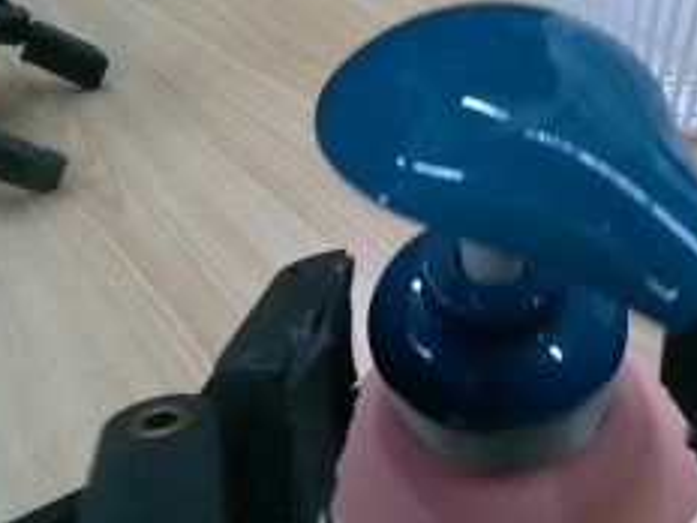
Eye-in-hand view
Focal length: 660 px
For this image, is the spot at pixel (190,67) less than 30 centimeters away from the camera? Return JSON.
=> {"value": false}
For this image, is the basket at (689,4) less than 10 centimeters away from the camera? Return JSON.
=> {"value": false}
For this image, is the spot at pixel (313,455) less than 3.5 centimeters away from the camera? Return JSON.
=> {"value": false}
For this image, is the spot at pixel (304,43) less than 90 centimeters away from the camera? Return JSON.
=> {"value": true}
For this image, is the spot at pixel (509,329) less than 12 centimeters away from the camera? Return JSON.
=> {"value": true}
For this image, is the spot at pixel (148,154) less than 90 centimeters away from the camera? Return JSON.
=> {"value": true}
